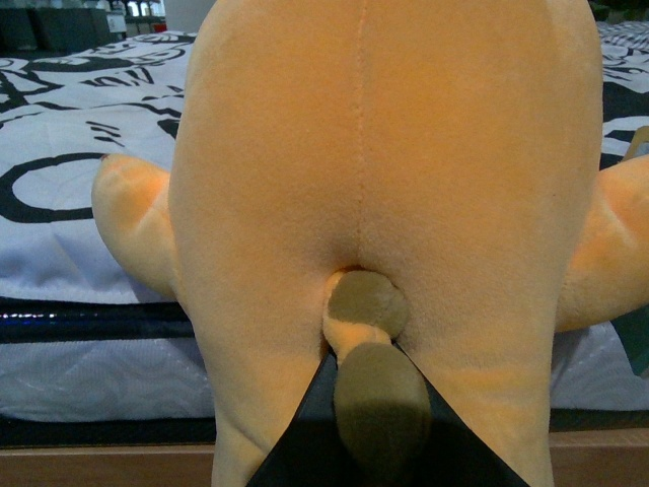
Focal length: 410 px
Question: Which object has the greater depth, the yellow-orange plush animal at pixel (375, 152) or the surface at (191, 426)?
Answer: surface at (191, 426)

Question: What's the depth of the surface at (325, 178) in this frame (centimetres)? Number only.
Answer: 8

Question: Could you check if the surface at (292, 259) is closer to the camera than 4 cm?
Answer: No.

Question: What depth does the camera see the surface at (610, 330) at (centimetres)? Number only.
Answer: 19

Question: The yellow-orange plush animal at pixel (375, 152) and the surface at (325, 178): distance (centimetres)? Number only.
Answer: 1

